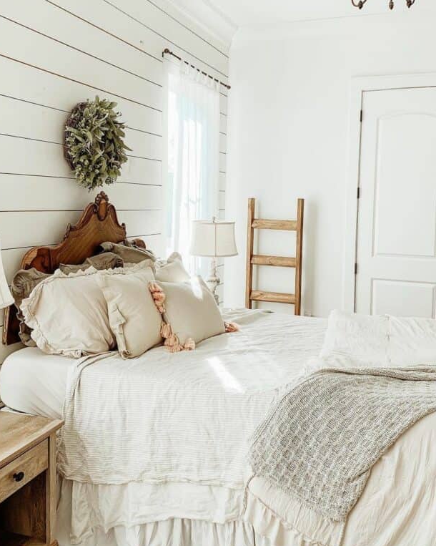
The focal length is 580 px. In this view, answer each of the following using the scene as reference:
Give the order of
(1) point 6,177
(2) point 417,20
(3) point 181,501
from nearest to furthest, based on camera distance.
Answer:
(3) point 181,501 < (1) point 6,177 < (2) point 417,20

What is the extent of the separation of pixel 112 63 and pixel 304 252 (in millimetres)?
2194

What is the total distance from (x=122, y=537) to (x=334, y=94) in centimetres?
350

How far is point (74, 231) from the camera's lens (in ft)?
9.25

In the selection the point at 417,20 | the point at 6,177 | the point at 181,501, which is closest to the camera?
the point at 181,501

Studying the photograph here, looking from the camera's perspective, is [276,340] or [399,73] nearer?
[276,340]

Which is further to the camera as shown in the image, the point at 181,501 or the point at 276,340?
the point at 276,340

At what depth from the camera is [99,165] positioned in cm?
288

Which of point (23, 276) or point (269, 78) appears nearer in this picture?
point (23, 276)

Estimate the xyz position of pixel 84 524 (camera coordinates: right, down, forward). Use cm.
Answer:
(-50, 94, 220)

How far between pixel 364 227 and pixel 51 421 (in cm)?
305

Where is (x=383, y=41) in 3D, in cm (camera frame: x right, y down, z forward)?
(124, -173, 424)

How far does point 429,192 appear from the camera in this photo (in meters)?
4.22

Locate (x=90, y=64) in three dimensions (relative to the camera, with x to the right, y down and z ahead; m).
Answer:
(-0.66, -1.08, 2.96)

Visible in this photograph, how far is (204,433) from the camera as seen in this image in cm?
204

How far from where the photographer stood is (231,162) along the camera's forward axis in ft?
15.8

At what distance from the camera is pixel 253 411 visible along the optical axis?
2.01 meters

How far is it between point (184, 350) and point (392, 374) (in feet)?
3.02

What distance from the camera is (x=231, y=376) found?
7.34ft

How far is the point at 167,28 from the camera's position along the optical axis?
12.2 ft

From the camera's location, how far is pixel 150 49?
352cm

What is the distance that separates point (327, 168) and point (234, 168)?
786mm

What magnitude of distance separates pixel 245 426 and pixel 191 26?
3.07m
